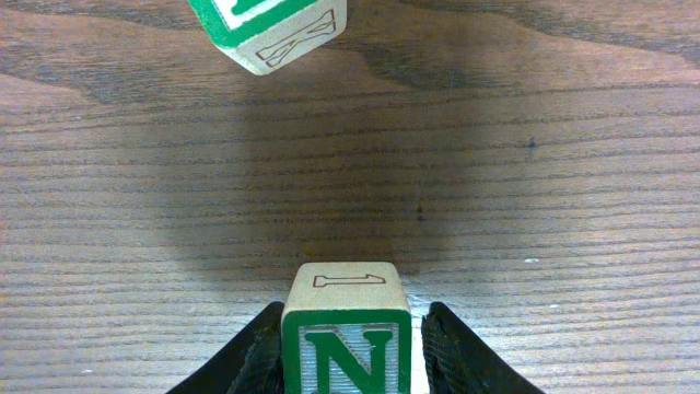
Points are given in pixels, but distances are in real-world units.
The spot at (247, 94) and the spot at (352, 239) sit about 0.052 m from each other.
The spot at (352, 239) lies at roughly 0.108 m from the camera.
In camera coordinates, the spot at (61, 310) has a depth of 0.110 m.
The spot at (56, 344) sits 0.111 m from the camera.
